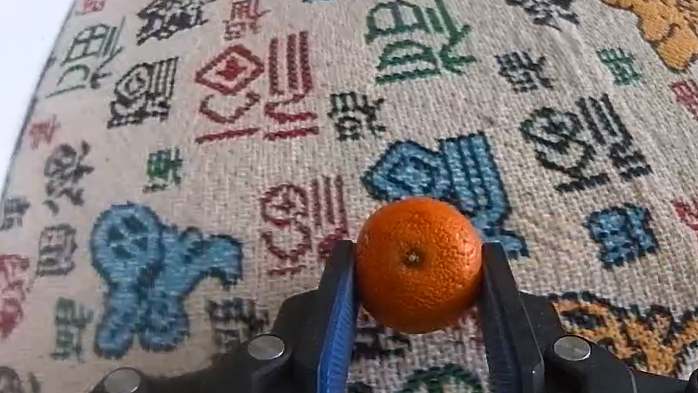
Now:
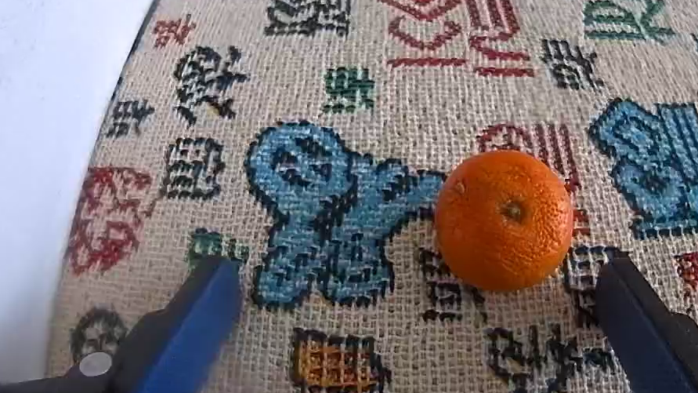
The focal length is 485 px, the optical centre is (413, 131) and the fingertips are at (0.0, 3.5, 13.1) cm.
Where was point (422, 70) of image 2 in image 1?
[221, 144]
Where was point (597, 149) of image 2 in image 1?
[369, 195]
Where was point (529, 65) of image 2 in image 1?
[315, 123]
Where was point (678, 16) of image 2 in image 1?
[483, 40]
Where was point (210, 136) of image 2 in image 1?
[67, 222]
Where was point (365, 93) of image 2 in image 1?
[175, 172]
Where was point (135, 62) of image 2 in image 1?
[18, 163]
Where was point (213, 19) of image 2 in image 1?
[72, 117]
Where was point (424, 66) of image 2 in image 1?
[223, 139]
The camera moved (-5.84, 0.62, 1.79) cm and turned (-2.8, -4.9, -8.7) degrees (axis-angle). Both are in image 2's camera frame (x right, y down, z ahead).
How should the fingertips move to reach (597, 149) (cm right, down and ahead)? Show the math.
In image 1: (369, 195)
Lens distortion: small
Without the rotation = (369, 195) rotated by (2.8, 4.9, 8.7) degrees = (403, 167)
Disparity in x = 403 − 597 = -194 px
Pixels from centre = 403 − 413 = -10 px
Depth = (focal length × move right − pixels from centre × move ahead) ÷ disparity = (485 × (-5.84) − (-10) × 1.79) ÷ (-194) = (-2832.4 − (-17.9)) ÷ (-194) = -2814.5 ÷ (-194) = 14.5 cm
Right of the camera ≈ 5.8 cm
Down from the camera ≈ 0.6 cm
Offset = (right, down, depth) − fingertips = (5.8, 0.6, 14.5) − (0.0, 3.5, 13.1) = (5.8, -2.9, 1.4) cm
Would closing now pinch that exact spot? no
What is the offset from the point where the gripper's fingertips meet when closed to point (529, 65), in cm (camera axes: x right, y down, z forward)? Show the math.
In image 1: (315, 123)
Lens distortion: small
Without the rotation = (315, 123) rotated by (2.8, 4.9, 8.7) degrees = (361, 88)
Disparity in x = 361 − 529 = -168 px
Pixels from centre = 361 − 413 = -52 px
Depth = (focal length × move right − pixels from centre × move ahead) ÷ disparity = (485 × (-5.84) − (-52) × 1.79) ÷ (-168) = (-2832.4 − (-93.08)) ÷ (-168) = -2739.32 ÷ (-168) = 16.3 cm
Right of the camera = (x − centre x) × depth ÷ focal length = (529 − 413) × 16.3 ÷ 485 = 3.9 cm
Down from the camera = (y − centre y) × depth ÷ focal length = (65 − 131) × 16.3 ÷ 485 = -2.2 cm
Offset = (right, down, depth) − fingertips = (3.9, -2.2, 16.3) − (0.0, 3.5, 13.1) = (3.9, -5.7, 3.2) cm
Would closing now pinch that exact spot? no
